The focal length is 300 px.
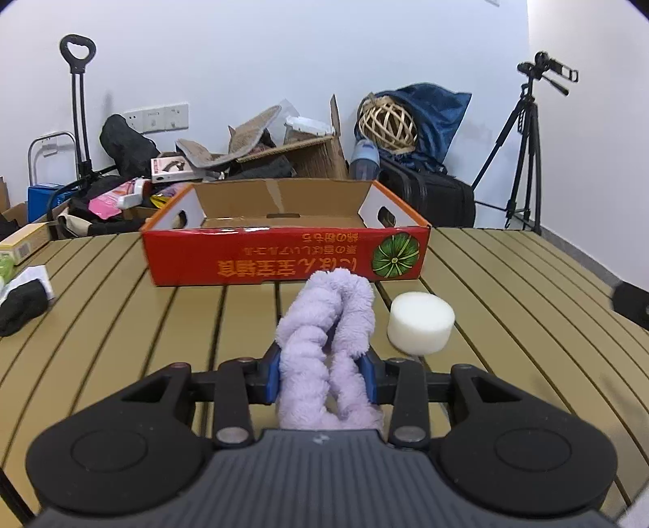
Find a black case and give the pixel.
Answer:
(430, 195)

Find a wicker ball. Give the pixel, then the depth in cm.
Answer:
[387,126], 84.8 cm

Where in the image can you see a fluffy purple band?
(329, 321)

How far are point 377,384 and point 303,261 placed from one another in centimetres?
24.4

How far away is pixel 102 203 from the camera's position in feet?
1.863

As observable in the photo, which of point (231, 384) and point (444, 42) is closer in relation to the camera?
point (231, 384)

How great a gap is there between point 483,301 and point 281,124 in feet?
2.163

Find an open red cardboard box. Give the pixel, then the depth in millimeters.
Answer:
(284, 260), 327 millimeters

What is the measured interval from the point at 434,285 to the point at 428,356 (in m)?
0.130

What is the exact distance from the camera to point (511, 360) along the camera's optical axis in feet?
0.792

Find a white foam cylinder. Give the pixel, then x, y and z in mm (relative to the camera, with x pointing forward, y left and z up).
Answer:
[421,323], at (244, -83, -43)

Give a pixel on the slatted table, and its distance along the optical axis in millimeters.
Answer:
(122, 325), 259 millimeters

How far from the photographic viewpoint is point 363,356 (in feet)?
0.376

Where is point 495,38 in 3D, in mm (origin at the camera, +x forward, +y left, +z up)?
(837, -733, 995)

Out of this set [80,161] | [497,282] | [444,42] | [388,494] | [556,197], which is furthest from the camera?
[556,197]

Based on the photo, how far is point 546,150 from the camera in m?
1.827

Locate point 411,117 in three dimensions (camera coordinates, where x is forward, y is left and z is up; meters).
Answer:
(0.823, -0.273, 0.480)

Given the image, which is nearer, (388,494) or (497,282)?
(388,494)

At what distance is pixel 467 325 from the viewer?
0.290m

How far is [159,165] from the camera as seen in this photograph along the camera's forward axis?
62.2cm

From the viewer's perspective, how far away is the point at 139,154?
769 millimetres

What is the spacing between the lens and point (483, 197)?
46.11 inches

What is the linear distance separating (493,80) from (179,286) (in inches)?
53.33
